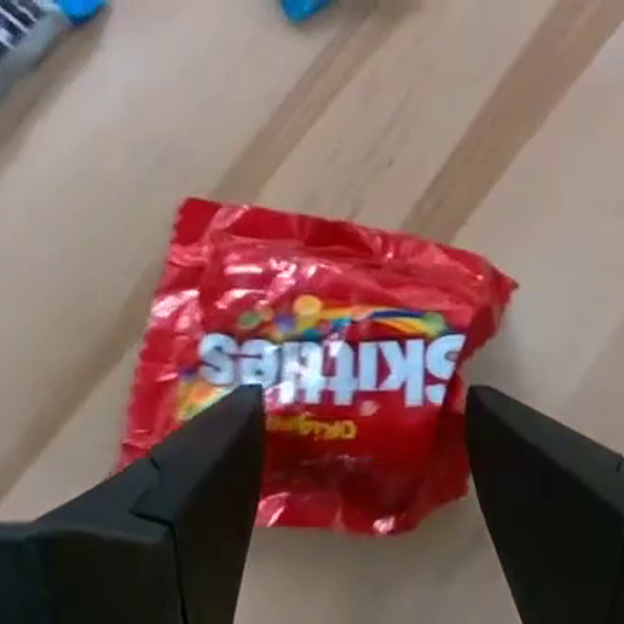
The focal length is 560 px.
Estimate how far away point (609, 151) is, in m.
0.135
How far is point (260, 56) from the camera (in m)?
0.138
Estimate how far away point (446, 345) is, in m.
0.106
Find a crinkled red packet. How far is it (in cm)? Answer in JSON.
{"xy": [338, 312], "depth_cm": 11.2}
